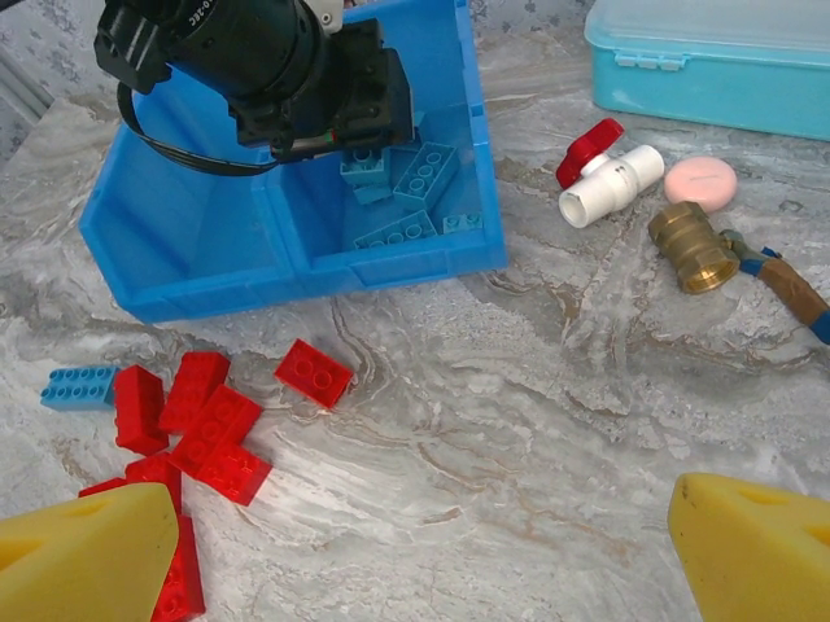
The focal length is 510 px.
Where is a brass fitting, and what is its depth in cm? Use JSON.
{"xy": [685, 246], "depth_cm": 33.6}
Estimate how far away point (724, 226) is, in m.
0.372
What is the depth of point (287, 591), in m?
0.313
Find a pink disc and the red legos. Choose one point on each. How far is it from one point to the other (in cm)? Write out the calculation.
Pink disc: at (700, 182), depth ≈ 37.3 cm
Red legos: at (208, 421), depth ≈ 36.5 cm
Offset in the image plane ≈ 40.3 cm
Depth offset = 37.3 - 36.5 = 0.8 cm
Straight-line distance = sqrt(offset in the image plane^2 + depth offset^2) = sqrt(40.3^2 + 0.8^2) = 40.3 cm
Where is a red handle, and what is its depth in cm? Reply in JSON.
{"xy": [571, 165], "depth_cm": 40.2}
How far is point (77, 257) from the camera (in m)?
0.532
